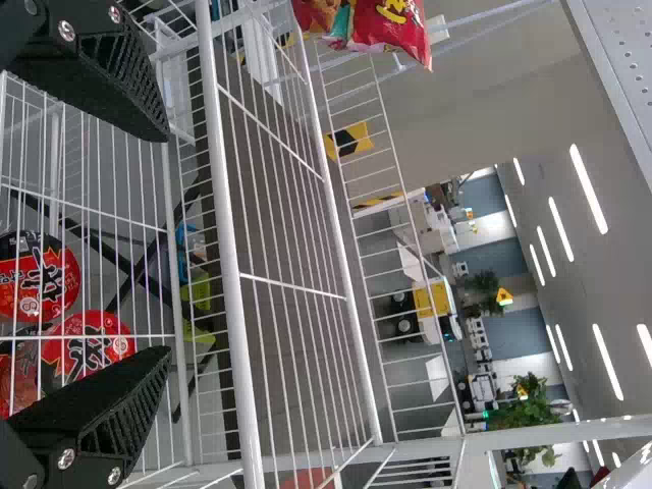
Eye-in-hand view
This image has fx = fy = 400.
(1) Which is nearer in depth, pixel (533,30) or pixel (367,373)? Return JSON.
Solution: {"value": "pixel (367,373)"}
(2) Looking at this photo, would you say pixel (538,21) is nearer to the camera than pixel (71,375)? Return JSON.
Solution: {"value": false}
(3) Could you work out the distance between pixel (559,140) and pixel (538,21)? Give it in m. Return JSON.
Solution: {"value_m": 0.75}
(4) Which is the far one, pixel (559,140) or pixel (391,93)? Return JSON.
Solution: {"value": "pixel (559,140)"}
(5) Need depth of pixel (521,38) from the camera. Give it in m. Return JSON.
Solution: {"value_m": 1.51}
